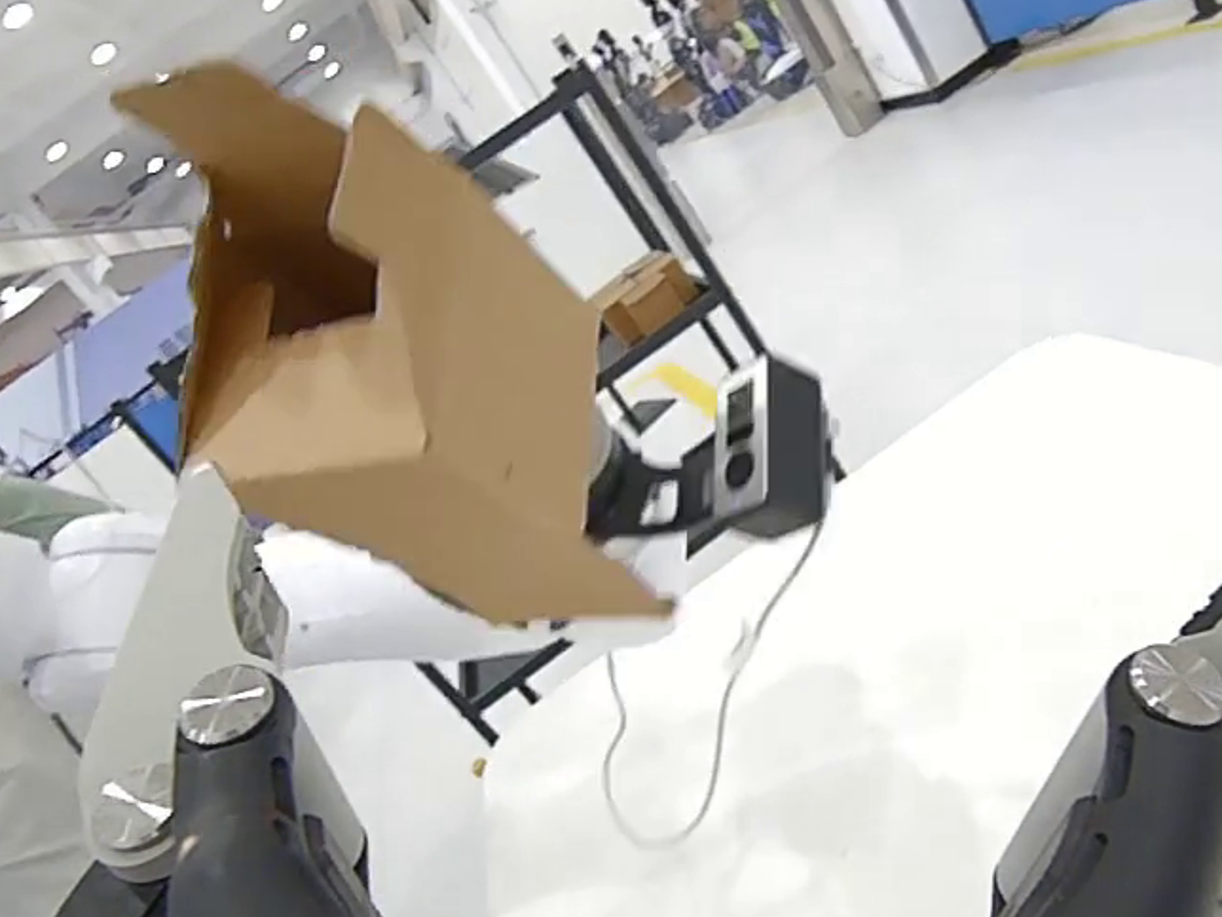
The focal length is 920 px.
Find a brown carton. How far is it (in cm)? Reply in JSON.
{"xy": [386, 386], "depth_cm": 21.6}
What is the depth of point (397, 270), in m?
0.22
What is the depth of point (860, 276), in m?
3.28
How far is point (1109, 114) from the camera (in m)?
3.22
